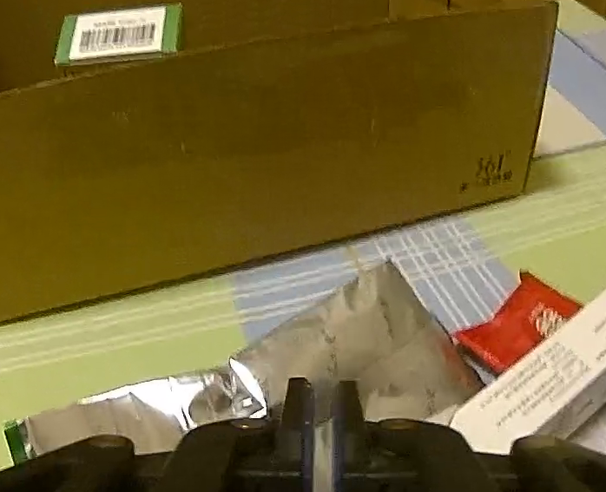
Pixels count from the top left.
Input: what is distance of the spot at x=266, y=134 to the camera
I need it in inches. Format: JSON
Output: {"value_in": 12}
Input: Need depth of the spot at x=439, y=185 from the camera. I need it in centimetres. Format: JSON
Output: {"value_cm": 35}
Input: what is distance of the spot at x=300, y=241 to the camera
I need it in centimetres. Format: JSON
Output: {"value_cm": 35}
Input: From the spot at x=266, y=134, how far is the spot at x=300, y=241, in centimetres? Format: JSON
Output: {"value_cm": 7}
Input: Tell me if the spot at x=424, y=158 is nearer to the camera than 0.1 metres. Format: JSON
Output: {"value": false}
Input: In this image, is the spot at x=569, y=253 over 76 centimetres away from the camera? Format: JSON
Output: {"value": false}
